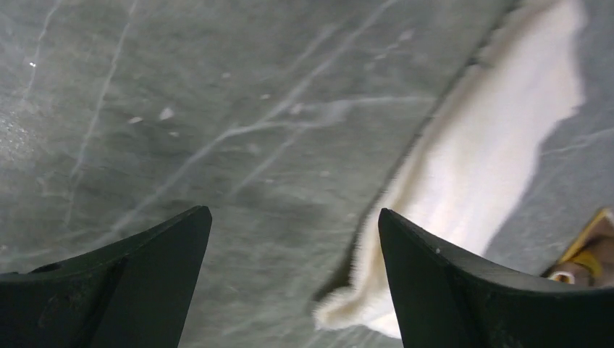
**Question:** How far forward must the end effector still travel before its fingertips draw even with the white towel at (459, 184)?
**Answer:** Roughly 7.1 cm

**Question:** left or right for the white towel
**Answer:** Right

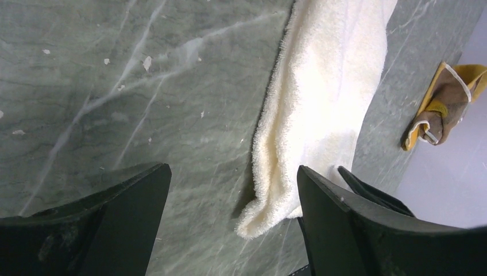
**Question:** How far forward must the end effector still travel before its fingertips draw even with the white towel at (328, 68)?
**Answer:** Roughly 9.0 cm

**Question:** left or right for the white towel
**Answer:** Right

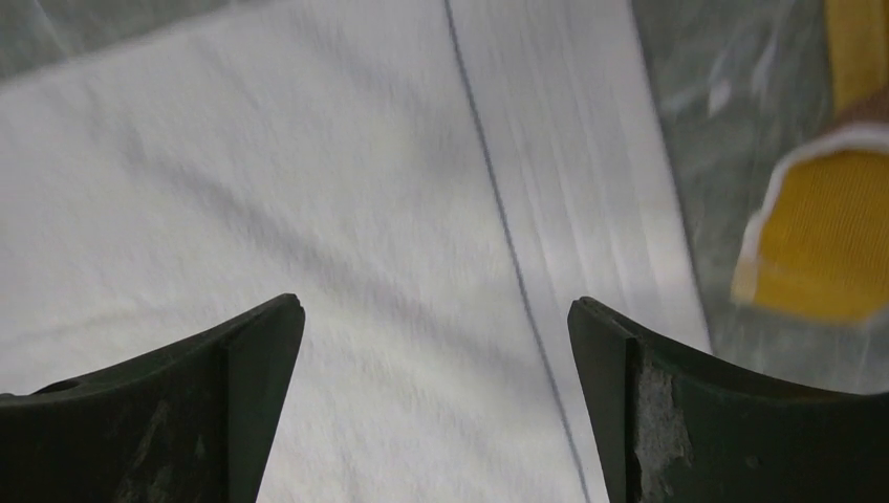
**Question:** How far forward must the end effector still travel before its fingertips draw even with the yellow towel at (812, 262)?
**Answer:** Roughly 2.3 cm

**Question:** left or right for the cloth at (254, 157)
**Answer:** Left

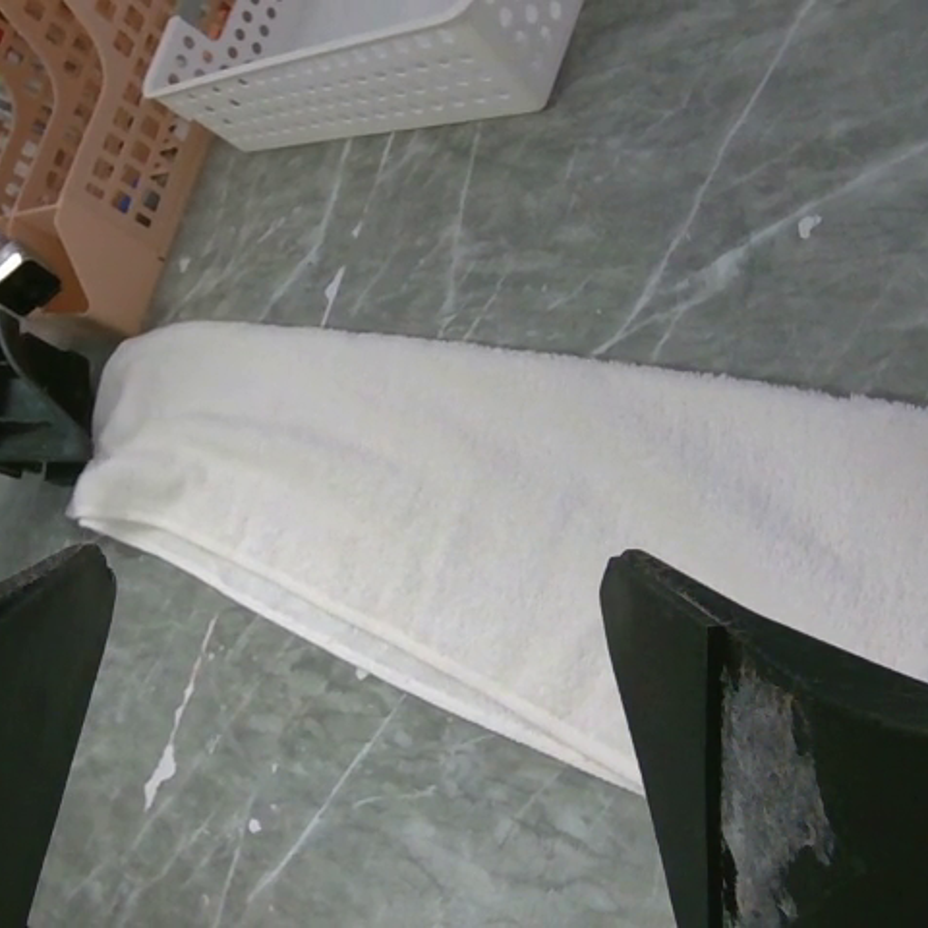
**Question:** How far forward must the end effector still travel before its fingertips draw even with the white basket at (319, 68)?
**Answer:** Roughly 37.3 cm

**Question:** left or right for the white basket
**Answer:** Left

